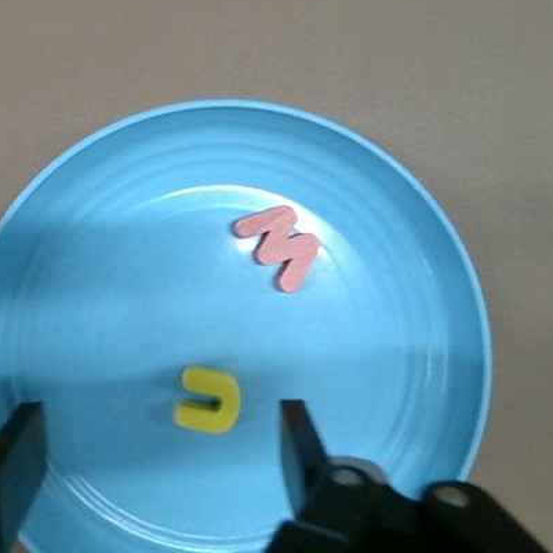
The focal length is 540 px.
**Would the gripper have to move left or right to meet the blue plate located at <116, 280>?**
My answer: left.

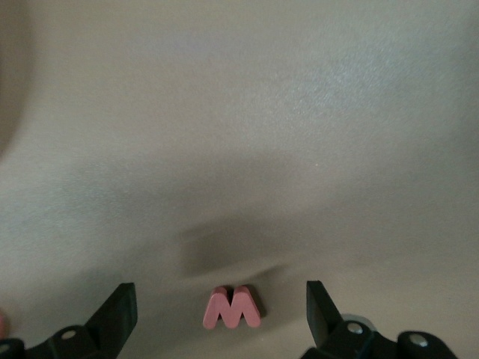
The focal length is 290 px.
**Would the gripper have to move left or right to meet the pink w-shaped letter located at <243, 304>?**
My answer: right.

